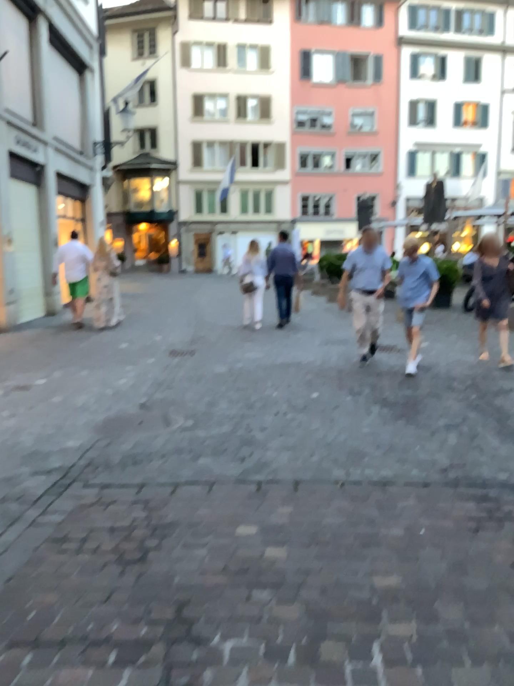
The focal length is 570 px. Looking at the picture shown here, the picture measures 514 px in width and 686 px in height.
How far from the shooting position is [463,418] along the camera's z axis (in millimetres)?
4324

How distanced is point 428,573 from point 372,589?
0.27 m

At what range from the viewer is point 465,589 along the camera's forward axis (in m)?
2.17

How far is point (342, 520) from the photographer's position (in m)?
2.74

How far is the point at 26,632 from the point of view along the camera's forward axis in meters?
2.03

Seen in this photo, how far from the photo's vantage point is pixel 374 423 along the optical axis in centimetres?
424

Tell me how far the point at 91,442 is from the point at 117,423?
1.40 feet

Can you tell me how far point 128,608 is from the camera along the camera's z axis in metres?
2.12

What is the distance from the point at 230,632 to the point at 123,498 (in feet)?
4.34

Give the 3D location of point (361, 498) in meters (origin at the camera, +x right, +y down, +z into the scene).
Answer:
(0.55, 0.85, 2.99)

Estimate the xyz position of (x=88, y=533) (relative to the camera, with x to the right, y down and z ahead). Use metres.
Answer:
(-0.80, 0.94, 2.73)

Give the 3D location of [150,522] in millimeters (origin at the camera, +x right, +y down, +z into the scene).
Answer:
(-517, 912, 2801)

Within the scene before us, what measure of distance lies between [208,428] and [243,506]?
1.39 meters

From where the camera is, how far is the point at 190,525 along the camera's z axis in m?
2.74

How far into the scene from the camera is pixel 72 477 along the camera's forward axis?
3.46 meters

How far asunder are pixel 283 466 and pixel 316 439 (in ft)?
1.73

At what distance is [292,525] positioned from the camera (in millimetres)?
2701

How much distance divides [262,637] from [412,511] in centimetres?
118
